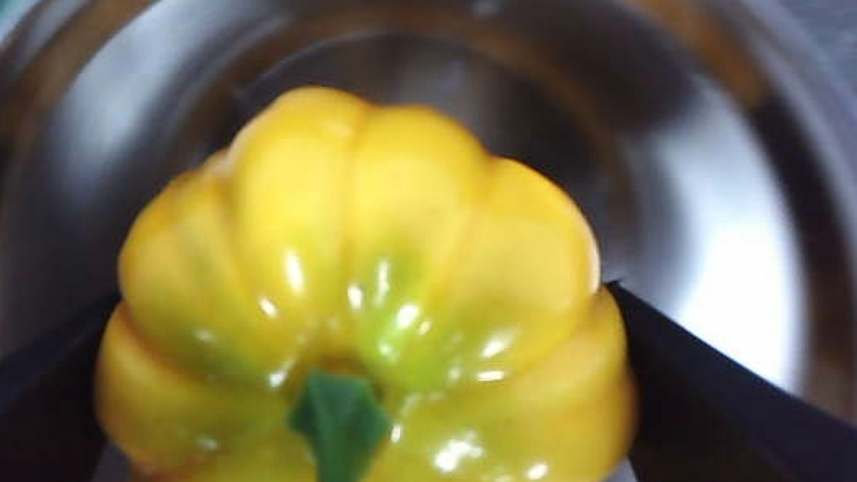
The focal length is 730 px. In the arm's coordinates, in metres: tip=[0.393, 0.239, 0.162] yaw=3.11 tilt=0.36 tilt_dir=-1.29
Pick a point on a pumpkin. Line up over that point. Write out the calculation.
Pumpkin: at (364, 353)
Where the gripper would land: (366, 313)
Error right in the image ≈ 0.003 m
Error up in the image ≈ 0.004 m
Image right, in the arm's axes = (cos(yaw), sin(yaw)) = (cos(3.11), sin(3.11)) = (-1.000, 0.032)
Image up, in the arm's axes = (-sin(yaw), cos(yaw)) = (-0.032, -1.000)
Move = error right × image right + error up × image up = 0.003 × (-1.000, 0.032) + 0.004 × (-0.032, -1.000) = (-0.003, -0.004) m
New position = tip + move = (0.393, 0.239) + (-0.003, -0.004) = (0.390, 0.235) m
Distance to move = √((-0.003)² + (-0.004)²) = 0.005 m
Lined up before the move (within 0.02 m)? 0.005 < 0.02, so yes
